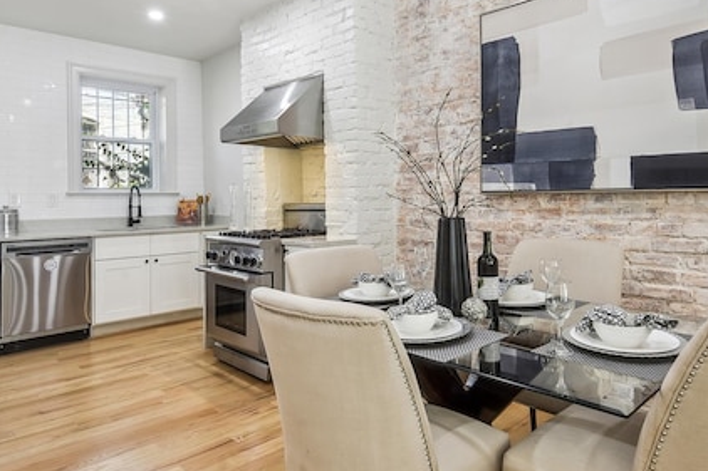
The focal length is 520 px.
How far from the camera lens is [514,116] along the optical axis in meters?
2.86

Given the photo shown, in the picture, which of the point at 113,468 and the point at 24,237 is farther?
the point at 24,237

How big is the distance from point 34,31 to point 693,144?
5.16 metres

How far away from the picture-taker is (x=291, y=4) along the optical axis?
4.00 meters

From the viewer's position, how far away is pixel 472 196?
3.16 m

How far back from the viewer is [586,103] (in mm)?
2523

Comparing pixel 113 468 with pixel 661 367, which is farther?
pixel 113 468

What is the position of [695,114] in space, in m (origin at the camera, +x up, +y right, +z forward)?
(0.52, 1.48, 2.13)

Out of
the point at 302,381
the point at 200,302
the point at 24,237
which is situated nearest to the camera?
the point at 302,381

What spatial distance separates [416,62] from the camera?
3509 millimetres

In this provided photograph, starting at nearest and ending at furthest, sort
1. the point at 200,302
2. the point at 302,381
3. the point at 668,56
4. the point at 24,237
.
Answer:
the point at 302,381
the point at 668,56
the point at 24,237
the point at 200,302

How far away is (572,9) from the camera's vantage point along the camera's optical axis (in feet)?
8.46

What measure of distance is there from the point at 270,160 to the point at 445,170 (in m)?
1.61

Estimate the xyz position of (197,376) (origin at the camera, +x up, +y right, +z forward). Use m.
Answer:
(-0.96, -1.05, 3.60)

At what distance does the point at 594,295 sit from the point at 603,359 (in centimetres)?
92

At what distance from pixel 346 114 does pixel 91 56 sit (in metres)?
2.94

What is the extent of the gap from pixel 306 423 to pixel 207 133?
497 centimetres

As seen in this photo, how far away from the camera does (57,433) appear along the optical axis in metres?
2.76

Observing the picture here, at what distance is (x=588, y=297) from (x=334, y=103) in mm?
2244

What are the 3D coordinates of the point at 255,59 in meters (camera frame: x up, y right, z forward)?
(1.44, -0.78, 4.38)

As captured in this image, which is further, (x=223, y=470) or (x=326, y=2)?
(x=326, y=2)

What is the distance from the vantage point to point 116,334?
4.78 m

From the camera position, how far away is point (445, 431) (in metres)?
1.43
